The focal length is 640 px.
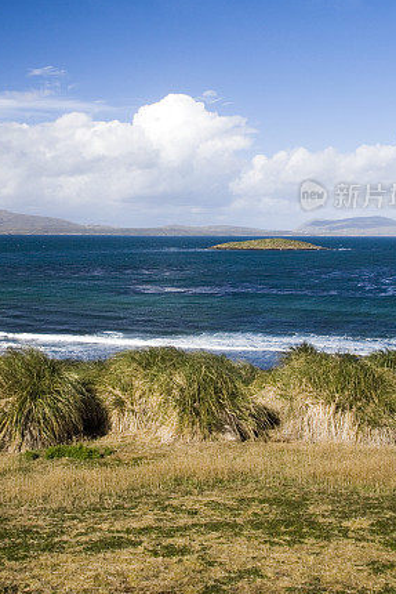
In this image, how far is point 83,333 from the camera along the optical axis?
36.3m

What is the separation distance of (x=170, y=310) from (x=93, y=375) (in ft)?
103

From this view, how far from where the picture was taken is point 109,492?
9.03 metres

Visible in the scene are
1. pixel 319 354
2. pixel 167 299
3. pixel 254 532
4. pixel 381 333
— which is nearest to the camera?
pixel 254 532

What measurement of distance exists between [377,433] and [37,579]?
373 inches

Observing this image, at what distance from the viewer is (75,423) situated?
13591 millimetres

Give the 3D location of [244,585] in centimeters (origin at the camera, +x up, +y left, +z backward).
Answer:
(-249, -39, -611)

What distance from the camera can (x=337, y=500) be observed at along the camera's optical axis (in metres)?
8.77

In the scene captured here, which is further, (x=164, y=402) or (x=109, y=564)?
(x=164, y=402)

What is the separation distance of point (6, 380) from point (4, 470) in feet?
10.3

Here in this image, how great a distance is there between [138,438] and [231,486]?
4762 mm

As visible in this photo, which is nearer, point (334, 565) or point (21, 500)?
point (334, 565)

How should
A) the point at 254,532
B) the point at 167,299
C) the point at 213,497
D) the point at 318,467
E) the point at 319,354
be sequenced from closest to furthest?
the point at 254,532 → the point at 213,497 → the point at 318,467 → the point at 319,354 → the point at 167,299

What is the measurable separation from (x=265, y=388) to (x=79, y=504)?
25.6ft

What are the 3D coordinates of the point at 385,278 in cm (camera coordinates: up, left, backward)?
(246, -2275, -8028)

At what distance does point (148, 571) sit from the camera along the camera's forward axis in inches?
249

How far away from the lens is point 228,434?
13.8 metres

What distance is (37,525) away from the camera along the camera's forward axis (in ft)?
24.8

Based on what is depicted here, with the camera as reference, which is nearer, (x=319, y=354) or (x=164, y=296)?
(x=319, y=354)

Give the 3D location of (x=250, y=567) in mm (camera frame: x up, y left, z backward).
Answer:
(-2495, -468, -6518)

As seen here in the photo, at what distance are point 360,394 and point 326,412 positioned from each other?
34.2 inches

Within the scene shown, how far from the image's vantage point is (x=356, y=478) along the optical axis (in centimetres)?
995

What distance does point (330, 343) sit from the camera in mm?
34125
